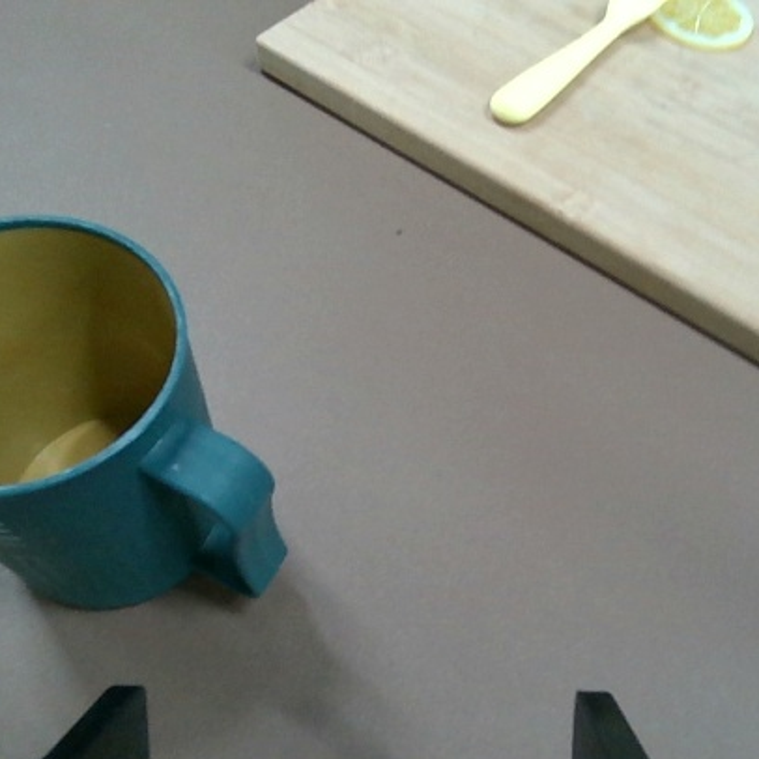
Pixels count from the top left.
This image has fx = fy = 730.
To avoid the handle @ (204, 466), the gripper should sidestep right.
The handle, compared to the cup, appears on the right side in the image.
